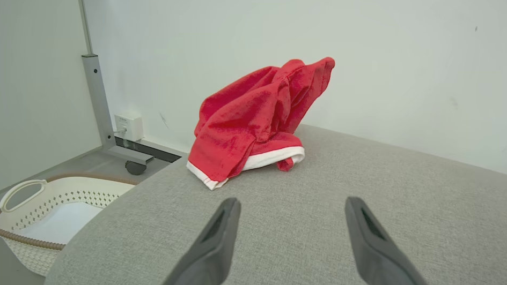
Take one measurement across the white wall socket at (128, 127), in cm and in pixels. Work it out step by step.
True span ≈ 10.6 cm
Edges: (127, 113), (130, 140)
Apparent span = √((130 - 127)² + (140 - 113)²) = 27 px
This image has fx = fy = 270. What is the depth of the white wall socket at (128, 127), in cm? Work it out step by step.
Distance from the camera = focal length · true span / apparent span = 270 · 10.6 / 27 = 106.0 cm
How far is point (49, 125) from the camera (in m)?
0.800
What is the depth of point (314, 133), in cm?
51.2
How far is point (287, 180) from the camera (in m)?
0.344
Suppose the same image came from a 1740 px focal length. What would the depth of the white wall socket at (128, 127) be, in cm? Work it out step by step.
Distance from the camera = focal length · true span / apparent span = 1740 · 10.6 / 27 = 683.1 cm
